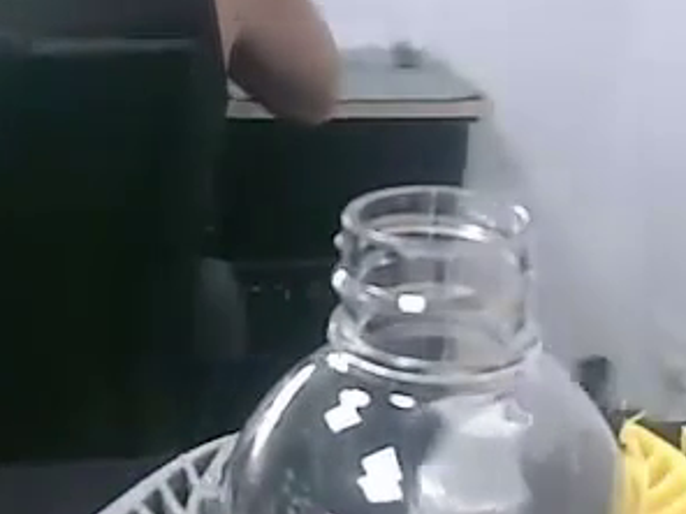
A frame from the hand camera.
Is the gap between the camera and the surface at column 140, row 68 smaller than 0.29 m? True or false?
False.

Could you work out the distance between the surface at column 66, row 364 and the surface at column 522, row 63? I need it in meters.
1.31 m.

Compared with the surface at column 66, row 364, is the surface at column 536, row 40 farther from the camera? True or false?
True.

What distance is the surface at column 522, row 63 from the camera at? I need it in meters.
1.84 m.

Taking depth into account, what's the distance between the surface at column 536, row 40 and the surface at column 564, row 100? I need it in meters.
0.12 m.

